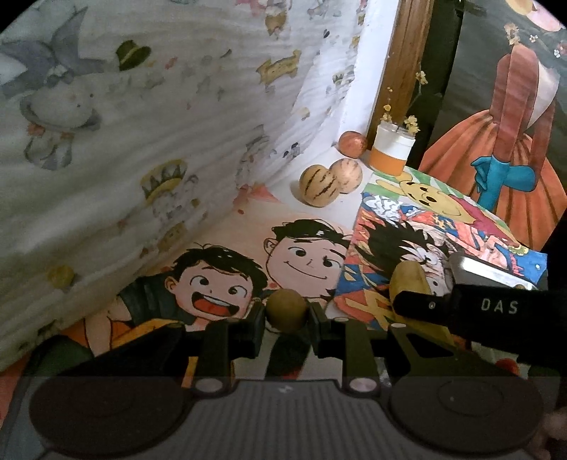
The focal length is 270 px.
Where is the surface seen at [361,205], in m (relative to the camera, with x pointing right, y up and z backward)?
(0.110, 0.057, -0.365)

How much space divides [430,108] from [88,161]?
2.762 ft

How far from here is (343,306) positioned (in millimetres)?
203

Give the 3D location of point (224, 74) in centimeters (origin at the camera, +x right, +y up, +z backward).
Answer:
(-3.8, 10.7, -13.7)

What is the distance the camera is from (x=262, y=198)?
0.30 m

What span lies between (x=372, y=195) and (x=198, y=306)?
0.32 m

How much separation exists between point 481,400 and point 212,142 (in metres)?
0.19

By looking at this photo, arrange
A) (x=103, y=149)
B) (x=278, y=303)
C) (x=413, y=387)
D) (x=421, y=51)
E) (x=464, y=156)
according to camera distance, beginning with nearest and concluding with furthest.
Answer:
(x=413, y=387), (x=103, y=149), (x=278, y=303), (x=421, y=51), (x=464, y=156)

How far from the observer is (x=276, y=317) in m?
0.14

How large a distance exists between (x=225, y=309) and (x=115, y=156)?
12.6 centimetres

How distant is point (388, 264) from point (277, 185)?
176 millimetres

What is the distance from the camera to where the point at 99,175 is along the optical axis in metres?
0.09

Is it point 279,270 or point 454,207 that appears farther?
point 454,207

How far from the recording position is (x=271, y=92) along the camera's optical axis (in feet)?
0.64

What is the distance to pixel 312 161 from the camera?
45.8cm

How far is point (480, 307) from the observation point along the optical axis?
9.5 centimetres

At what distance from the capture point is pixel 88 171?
3.43 inches

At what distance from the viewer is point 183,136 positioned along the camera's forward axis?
13.4cm

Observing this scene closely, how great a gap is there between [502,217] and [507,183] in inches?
4.85

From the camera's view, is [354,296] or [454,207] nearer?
[354,296]

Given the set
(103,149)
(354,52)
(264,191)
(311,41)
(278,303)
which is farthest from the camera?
(354,52)

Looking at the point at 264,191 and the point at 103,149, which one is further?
the point at 264,191

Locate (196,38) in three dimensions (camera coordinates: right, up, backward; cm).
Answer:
(-4.7, 11.0, -10.1)
